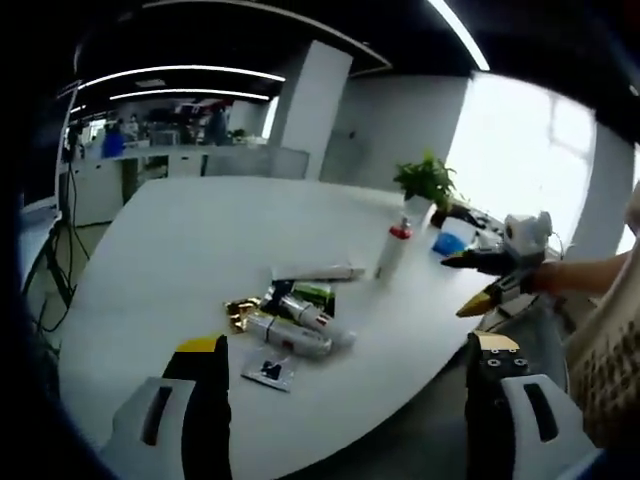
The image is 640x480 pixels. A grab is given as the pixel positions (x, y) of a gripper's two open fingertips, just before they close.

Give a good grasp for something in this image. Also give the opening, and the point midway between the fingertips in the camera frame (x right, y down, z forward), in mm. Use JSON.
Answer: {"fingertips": [[246, 343], [281, 316]], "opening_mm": 72, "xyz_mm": [-106, 115, 262]}

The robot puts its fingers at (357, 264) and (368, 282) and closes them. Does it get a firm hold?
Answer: No

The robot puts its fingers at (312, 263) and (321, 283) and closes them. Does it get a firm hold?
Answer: Yes

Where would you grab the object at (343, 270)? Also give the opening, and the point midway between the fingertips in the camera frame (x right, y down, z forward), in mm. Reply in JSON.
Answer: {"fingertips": [[302, 261], [316, 285]], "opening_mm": 75, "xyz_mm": [-64, 53, 407]}

